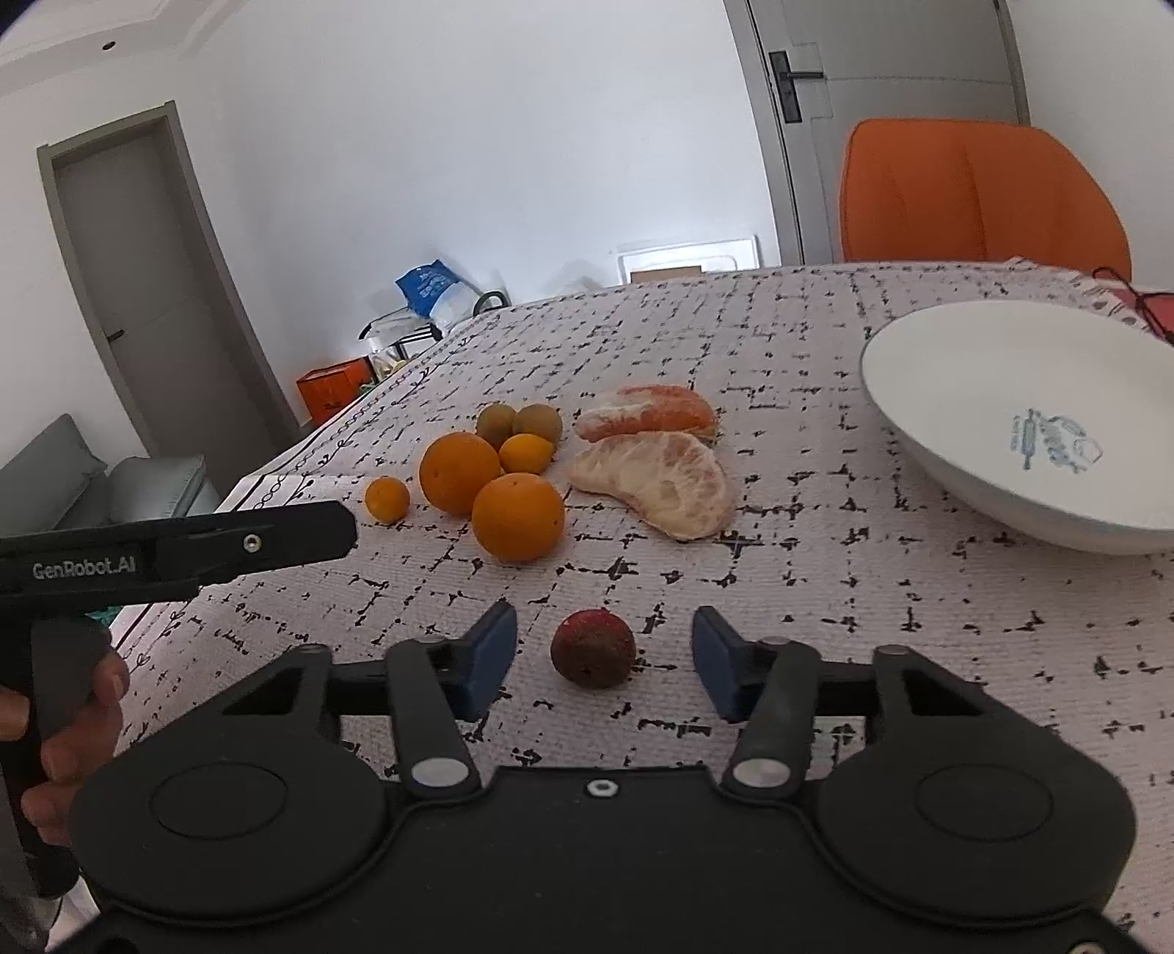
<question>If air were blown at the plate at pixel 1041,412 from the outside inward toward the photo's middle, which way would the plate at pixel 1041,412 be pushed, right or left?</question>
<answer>left</answer>
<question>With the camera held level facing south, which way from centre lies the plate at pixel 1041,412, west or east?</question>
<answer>west</answer>
